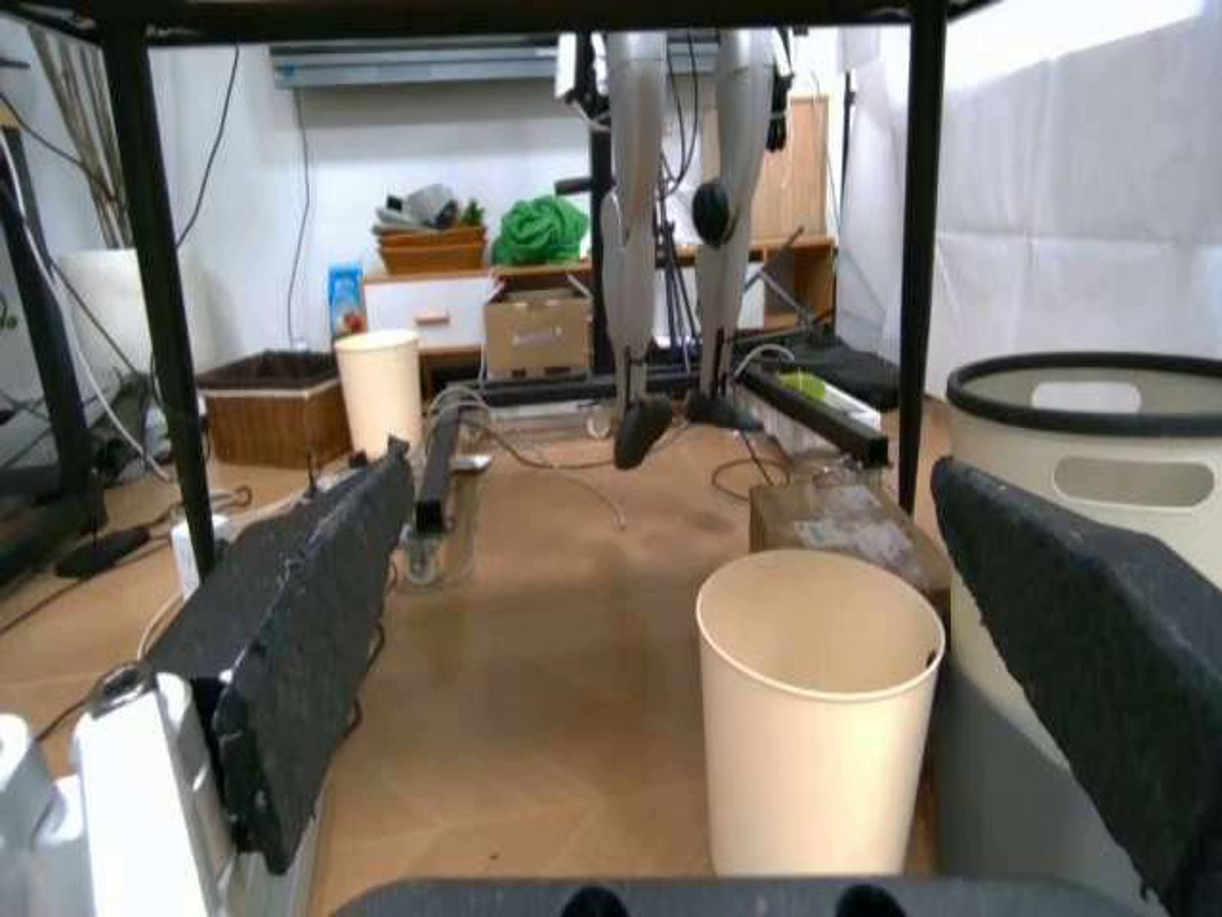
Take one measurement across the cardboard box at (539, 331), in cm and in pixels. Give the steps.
True size: about 34.1 cm
Edges: (487, 334), (588, 329)
Apparent size = sqrt((588 - 487)^2 + (334 - 329)^2) = 101 px
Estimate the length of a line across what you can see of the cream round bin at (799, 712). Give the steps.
True size: about 19.0 cm
Edges: (705, 712), (928, 712)
Apparent size = 928 - 705 = 223 px
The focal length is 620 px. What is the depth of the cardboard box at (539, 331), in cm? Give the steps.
Depth = focal length * true size / apparent size = 620 * 34.1 / 101 = 209.3 cm
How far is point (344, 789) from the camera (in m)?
0.807
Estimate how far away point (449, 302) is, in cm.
220.1
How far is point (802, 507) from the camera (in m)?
0.919
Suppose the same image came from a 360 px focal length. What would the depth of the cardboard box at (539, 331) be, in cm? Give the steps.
Depth = focal length * true size / apparent size = 360 * 34.1 / 101 = 121.5 cm
